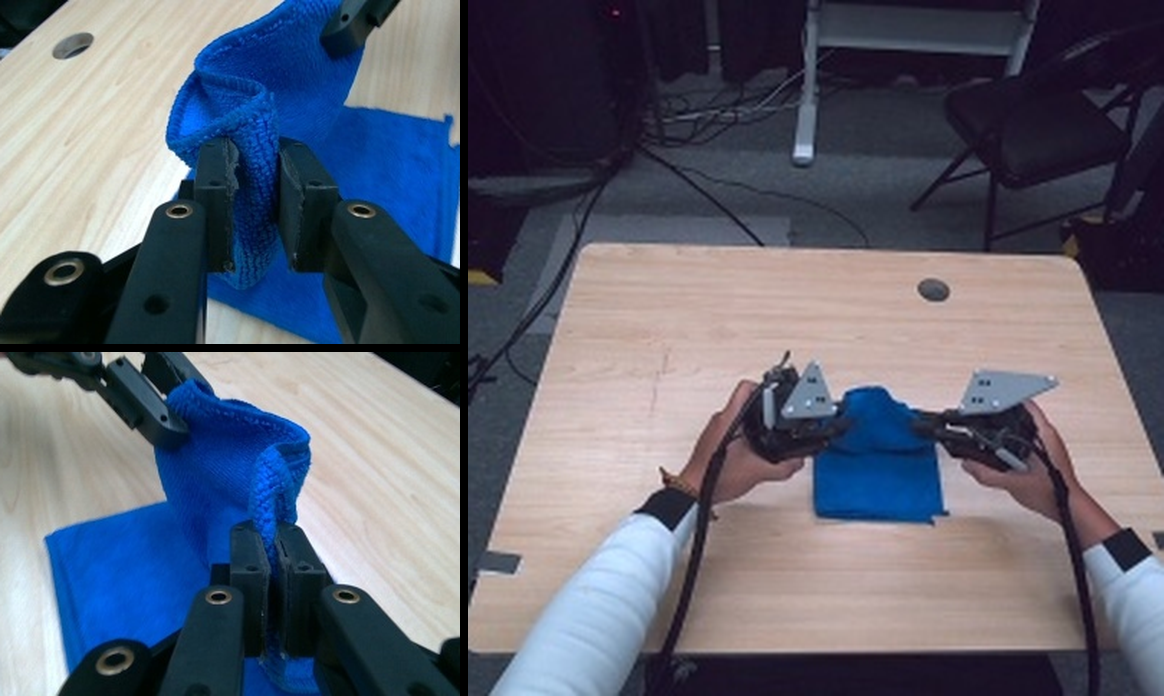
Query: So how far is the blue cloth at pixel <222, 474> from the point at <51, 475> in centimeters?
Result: 18.4 centimeters
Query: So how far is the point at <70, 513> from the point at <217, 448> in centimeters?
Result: 15.0 centimeters
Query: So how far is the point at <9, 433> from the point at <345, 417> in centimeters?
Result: 32.2 centimeters
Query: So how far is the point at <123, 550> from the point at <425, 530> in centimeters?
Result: 22.6 centimeters
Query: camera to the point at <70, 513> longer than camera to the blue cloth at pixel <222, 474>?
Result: yes
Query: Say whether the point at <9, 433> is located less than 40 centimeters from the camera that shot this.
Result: yes
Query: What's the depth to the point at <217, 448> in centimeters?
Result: 11.7 centimeters
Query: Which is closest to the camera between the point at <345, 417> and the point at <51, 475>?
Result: the point at <51, 475>
